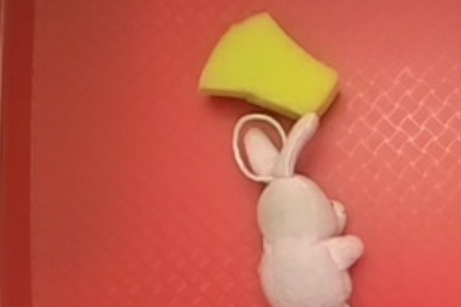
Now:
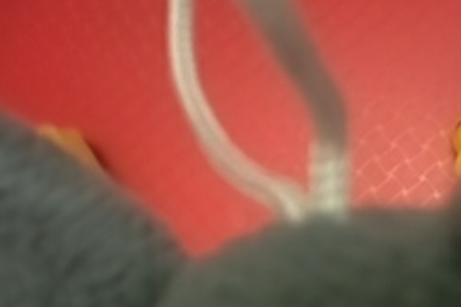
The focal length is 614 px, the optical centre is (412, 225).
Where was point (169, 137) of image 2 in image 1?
[326, 29]
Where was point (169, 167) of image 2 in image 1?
[330, 51]
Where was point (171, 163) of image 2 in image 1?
[331, 48]
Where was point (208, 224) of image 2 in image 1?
[369, 91]
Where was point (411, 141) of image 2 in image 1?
out of view
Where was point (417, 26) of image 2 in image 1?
out of view
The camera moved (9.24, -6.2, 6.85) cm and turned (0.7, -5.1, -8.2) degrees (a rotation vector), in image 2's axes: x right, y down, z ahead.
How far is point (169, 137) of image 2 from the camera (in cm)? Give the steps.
Same point in image 1: (326, 29)
Lens distortion: small
With the camera's turn undone = (326, 29) rotated by (-0.7, 5.1, 8.2) degrees = (409, 32)
Shift in x = 409 − 169 = 240 px
Pixels from centre = 409 − 412 = -3 px
Depth = (focal length × move right − pixels from centre × move ahead) / shift = (614 × 9.24 − (-3) × 6.85) / 240 = (5673.36 − (-20.55)) / 240 = 5693.91 / 240 = 23.7 cm
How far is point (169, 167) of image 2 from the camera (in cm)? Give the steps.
Same point in image 1: (330, 51)
Lens distortion: small
With the camera's turn undone = (330, 51) rotated by (-0.7, 5.1, 8.2) degrees = (410, 54)
Shift in x = 410 − 169 = 241 px
Pixels from centre = 410 − 412 = -2 px
Depth = (focal length × move right − pixels from centre × move ahead) / shift = (614 × 9.24 − (-2) × 6.85) / 241 = (5673.36 − (-13.7)) / 241 = 5687.06 / 241 = 23.6 cm
